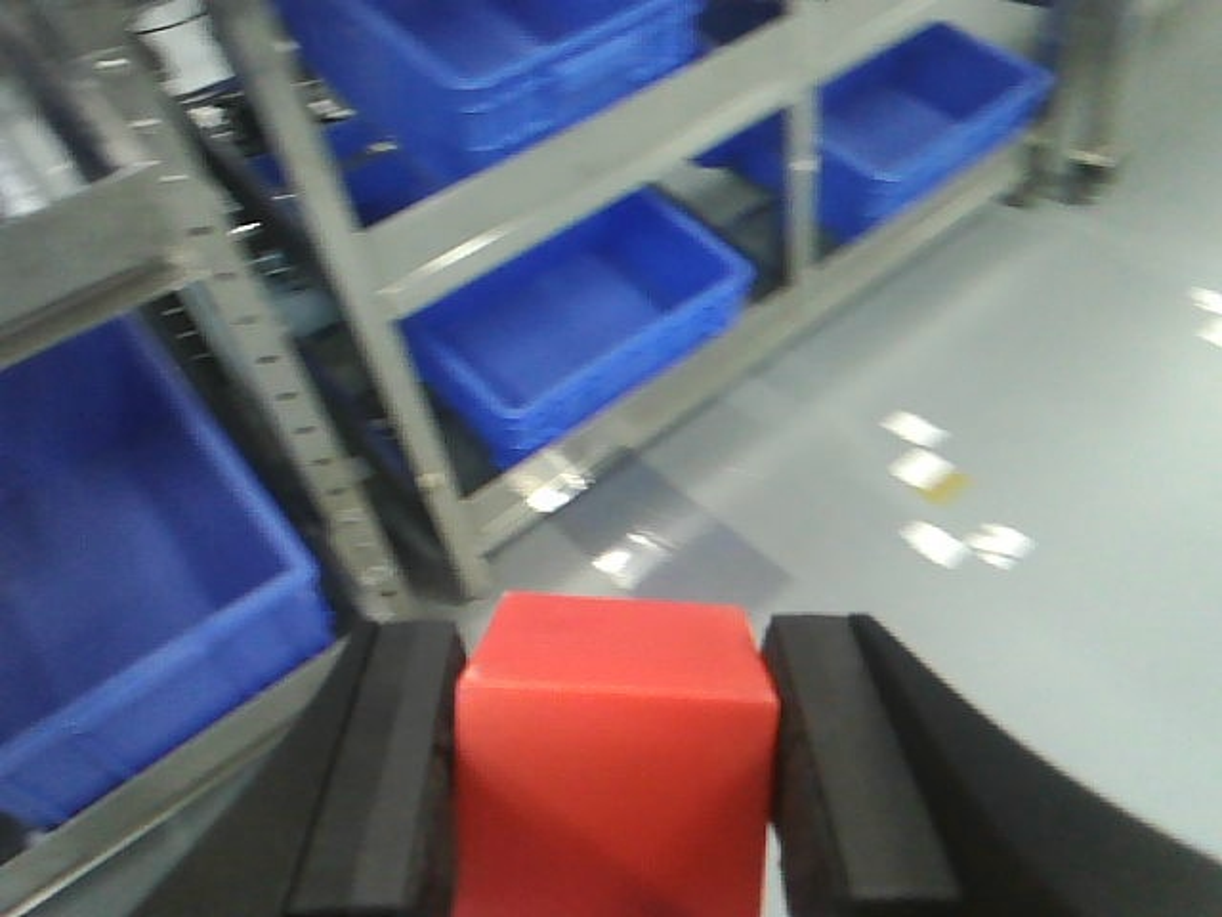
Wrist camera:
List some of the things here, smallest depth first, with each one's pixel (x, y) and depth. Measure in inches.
1. metal shelf rack: [81, 249]; 25.5 in
2. blue plastic bin: [464, 86]; 36.5 in
3. metal shelf rack: [384, 272]; 37.8 in
4. blue plastic bin: [149, 585]; 44.7 in
5. blue plastic bin: [535, 346]; 54.8 in
6. blue plastic bin: [925, 109]; 64.4 in

